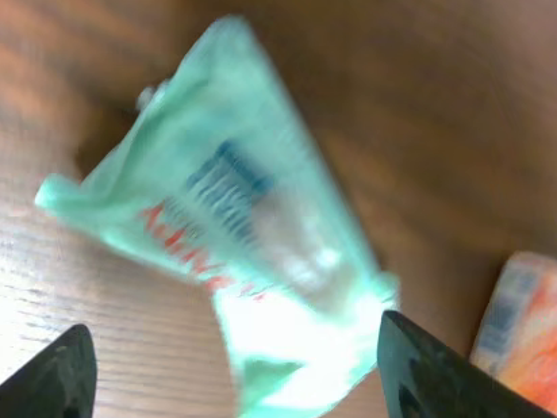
in gripper-cam coordinates, is the green packet seen at (x=207, y=199) an up move or a down move?
Answer: Up
